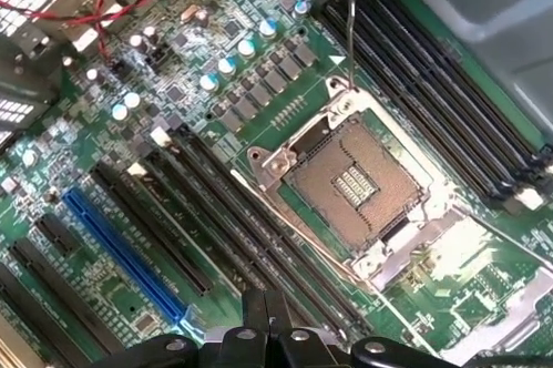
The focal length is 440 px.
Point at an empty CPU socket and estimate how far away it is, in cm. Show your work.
Pixel: (355, 181)
Endpoints: (317, 144), (391, 226)
Size in pixels = √((391 - 317)² + (226 - 144)²) = 110 px
Actual size ≈ 5.9 cm
Distance from the camera = focal length · actual size / size in pixels = 440 · 5.9 / 110 = 23.6 cm
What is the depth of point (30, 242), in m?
0.242
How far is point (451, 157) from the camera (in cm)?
22.6
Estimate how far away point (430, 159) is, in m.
0.232
